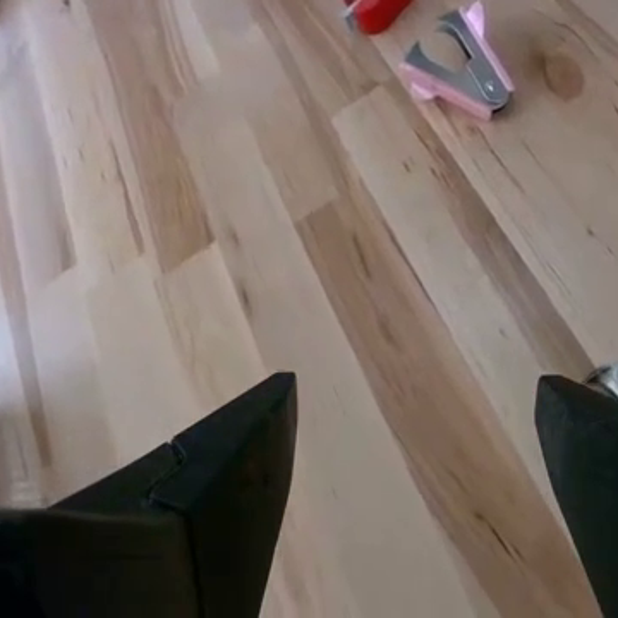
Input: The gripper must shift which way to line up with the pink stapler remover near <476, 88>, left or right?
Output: right
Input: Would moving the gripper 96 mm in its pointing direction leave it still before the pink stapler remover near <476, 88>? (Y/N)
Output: Y
